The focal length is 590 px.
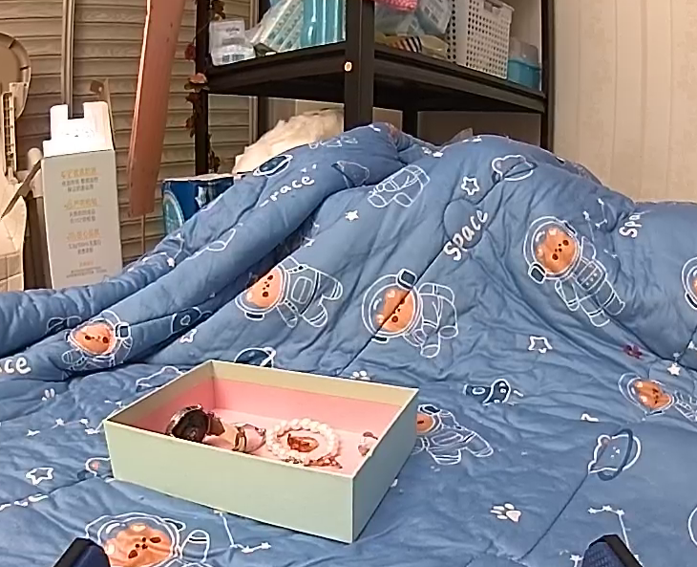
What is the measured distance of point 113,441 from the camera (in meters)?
0.392

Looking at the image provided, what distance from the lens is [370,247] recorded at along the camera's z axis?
64.0cm

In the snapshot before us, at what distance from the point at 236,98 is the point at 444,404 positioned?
1.856m

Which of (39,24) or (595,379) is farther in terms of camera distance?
(39,24)

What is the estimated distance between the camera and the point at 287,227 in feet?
2.316

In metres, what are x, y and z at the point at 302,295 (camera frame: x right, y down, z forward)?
(-0.050, 0.013, 0.631)

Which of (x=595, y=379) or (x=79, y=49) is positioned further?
(x=79, y=49)

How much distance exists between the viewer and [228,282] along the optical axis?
2.169 feet

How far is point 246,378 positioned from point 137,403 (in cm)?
11.1

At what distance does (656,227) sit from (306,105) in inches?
68.20

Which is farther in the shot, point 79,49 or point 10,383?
point 79,49

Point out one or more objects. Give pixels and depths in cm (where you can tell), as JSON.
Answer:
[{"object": "blue quilt", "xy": [680, 425]}, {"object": "bead bracelet", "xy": [305, 439]}, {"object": "mint jewelry box", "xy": [250, 487], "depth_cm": 35.3}, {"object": "shelf", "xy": [384, 61], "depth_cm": 98.3}, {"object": "bed", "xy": [632, 501], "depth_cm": 37.1}, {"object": "watch", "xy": [193, 423], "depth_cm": 43.7}]

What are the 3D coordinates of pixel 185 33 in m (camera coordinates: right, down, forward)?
(-0.367, -0.585, 1.238)

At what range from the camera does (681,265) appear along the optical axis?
0.590m

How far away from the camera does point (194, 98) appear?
1.233 metres

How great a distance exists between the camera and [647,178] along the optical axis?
1.354 meters

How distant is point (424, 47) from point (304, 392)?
33.81 inches

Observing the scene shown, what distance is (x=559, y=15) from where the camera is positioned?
143.8 cm
